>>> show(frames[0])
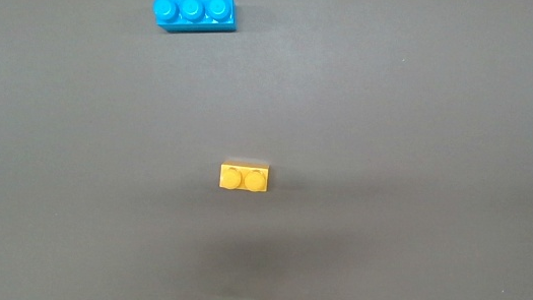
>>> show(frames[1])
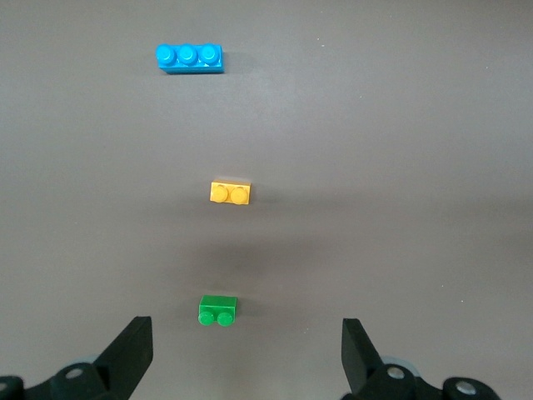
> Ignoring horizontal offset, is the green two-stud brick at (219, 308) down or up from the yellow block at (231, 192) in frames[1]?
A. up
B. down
B. down
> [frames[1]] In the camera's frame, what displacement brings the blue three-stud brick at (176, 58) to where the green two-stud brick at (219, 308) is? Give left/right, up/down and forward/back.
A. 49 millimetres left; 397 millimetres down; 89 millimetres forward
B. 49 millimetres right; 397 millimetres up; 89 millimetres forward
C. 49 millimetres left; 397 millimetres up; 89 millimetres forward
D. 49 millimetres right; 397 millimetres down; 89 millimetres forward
D. 49 millimetres right; 397 millimetres down; 89 millimetres forward
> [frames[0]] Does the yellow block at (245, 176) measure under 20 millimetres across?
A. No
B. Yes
A. No
